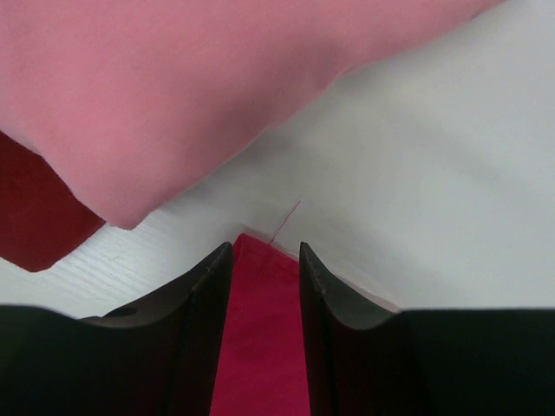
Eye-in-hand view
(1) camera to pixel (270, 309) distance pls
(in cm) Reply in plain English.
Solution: Approximately 18.3 centimetres.
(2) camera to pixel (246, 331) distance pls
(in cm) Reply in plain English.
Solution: Approximately 18.6 centimetres.
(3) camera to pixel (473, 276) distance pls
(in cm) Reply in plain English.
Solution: Approximately 20.1 centimetres.
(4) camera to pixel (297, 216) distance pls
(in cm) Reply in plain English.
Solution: Approximately 17.5 centimetres.
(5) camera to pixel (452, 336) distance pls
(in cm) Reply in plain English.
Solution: Approximately 3.2 centimetres.
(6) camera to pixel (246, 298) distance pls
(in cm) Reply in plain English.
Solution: Approximately 18.0 centimetres.
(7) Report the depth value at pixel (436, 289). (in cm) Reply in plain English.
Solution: It's about 19.9 centimetres away.
